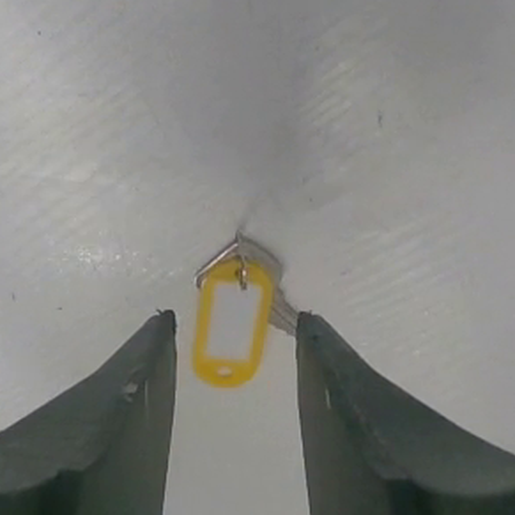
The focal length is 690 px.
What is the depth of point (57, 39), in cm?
17.6
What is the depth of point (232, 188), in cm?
19.7
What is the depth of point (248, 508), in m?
0.26
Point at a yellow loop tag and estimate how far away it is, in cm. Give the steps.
Pixel: (232, 319)
Edges: (197, 319), (267, 327)
Size in the image = sqrt((267 - 197)^2 + (327 - 319)^2) = 70 px
Actual size ≈ 2.2 cm
Distance from the camera = focal length * actual size / size in the image = 690 * 2.2 / 70 = 21.7 cm
